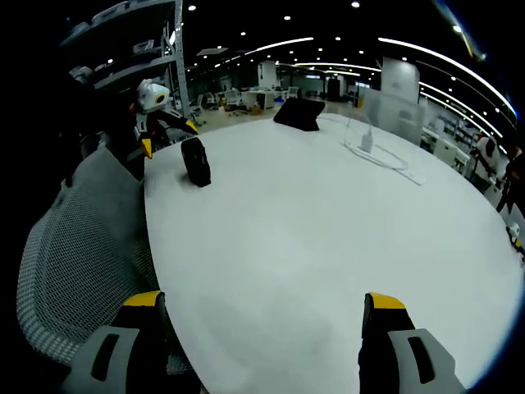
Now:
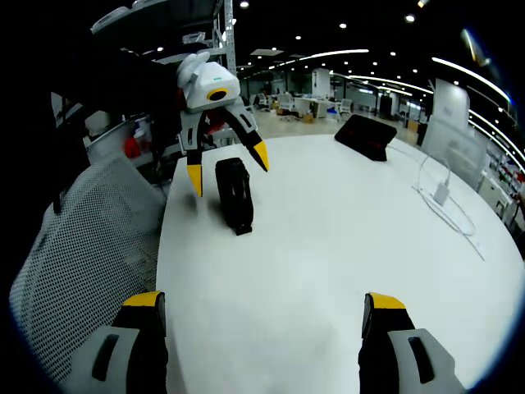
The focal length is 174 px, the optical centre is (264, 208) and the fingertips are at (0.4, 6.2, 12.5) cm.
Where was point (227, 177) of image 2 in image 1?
[190, 149]
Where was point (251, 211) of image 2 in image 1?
[208, 169]
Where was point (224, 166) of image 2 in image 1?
[187, 142]
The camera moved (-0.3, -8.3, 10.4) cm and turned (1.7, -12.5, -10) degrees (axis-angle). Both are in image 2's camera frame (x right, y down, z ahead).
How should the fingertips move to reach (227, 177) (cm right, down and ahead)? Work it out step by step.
In image 1: (190, 149)
Lens distortion: too large to triangulate
Estimated depth ≈ 24.2 cm
Right of the camera = (x - centre x) × depth / focal length = (227 - 264) × 24.2 / 174 = -5.1 cm
Down from the camera = (y - centre y) × depth / focal length = (177 - 208) × 24.2 / 174 = -4.3 cm
From the fingertips = (right, down, depth) - fingertips = (-5.1, -4.3, 24.2) - (0.4, 6.2, 12.5) = (-5.5, -10.5, 11.7) cm
Between the fingers? no
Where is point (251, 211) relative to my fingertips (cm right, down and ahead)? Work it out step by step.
In image 1: (208, 169)
Lens distortion: small
Without the rotation = (208, 169) rotated by (-1.7, 12.5, 10) degrees = (254, 170)
Disparity in y = 170 - 211 = -41 px
Pixels from centre = 170 - 208 = -38 px
Depth = (focal length × move down - pixels from centre × move ahead) / disparity = (174 × (-8.3) - (-38) × 10.4) / (-41) = (-1444.2 - (-395.2)) / (-41) = -1049 / (-41) = 25.6 cm
Right of the camera = (x - centre x) × depth / focal length = (251 - 264) × 25.6 / 174 = -1.9 cm
Down from the camera = (y - centre y) × depth / focal length = (211 - 208) × 25.6 / 174 = 0.4 cm
From the fingertips = (right, down, depth) - fingertips = (-1.9, 0.4, 25.6) - (0.4, 6.2, 12.5) = (-2.3, -5.8, 13.1) cm
Between the fingers? no
